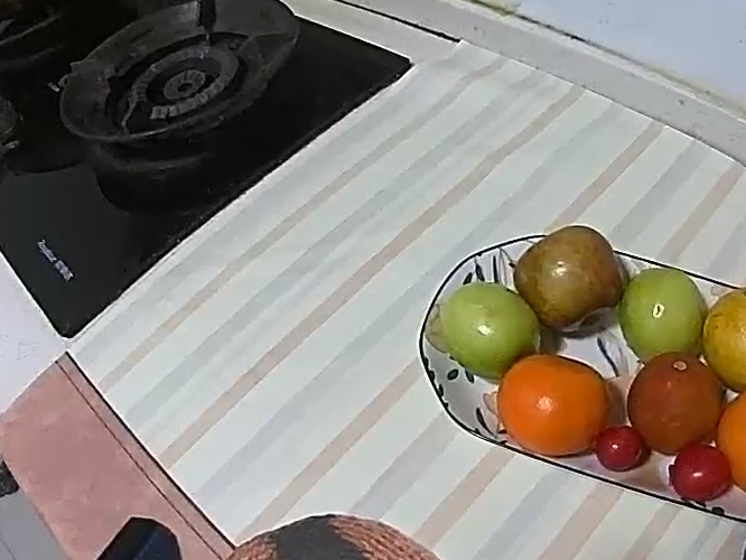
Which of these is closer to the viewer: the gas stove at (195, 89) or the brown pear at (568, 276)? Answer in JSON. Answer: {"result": "brown pear"}
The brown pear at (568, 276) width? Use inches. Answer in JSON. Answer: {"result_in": 2.4}
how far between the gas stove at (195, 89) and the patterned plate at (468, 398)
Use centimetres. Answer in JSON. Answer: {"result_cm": 43.1}
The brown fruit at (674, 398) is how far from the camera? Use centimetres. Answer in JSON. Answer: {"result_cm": 35.5}
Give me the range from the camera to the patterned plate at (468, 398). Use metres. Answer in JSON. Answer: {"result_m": 0.410}
